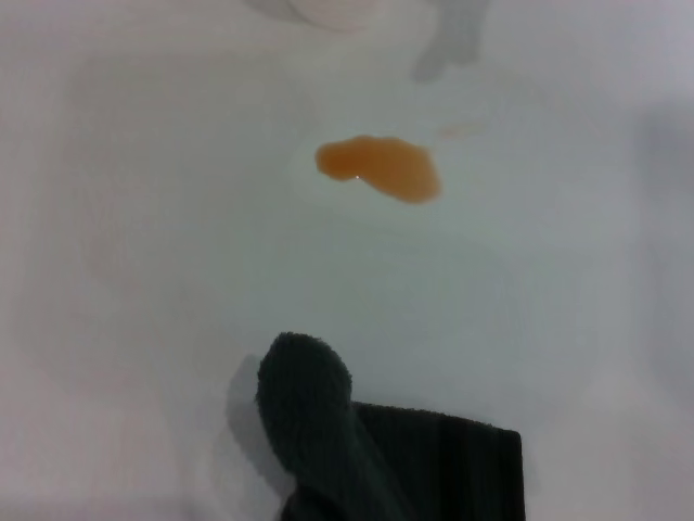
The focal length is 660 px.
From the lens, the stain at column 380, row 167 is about 28.8 cm away.
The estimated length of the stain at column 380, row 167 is 5.4 cm.
